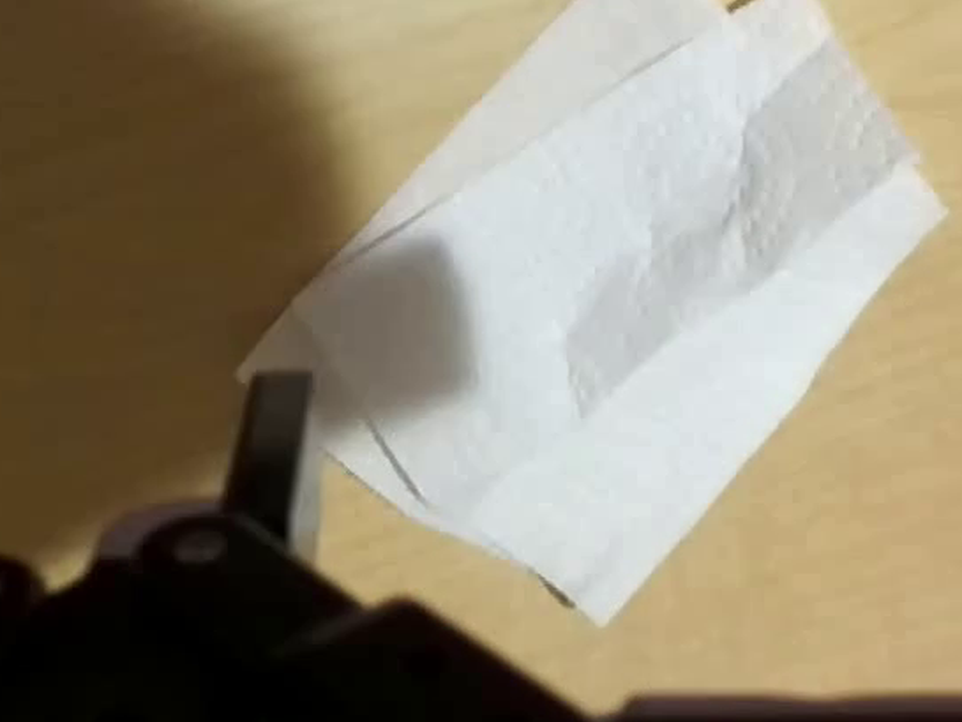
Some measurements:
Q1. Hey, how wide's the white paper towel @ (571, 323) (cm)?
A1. 16.8 centimeters.

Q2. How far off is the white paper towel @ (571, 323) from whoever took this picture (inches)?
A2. 13.5 inches.

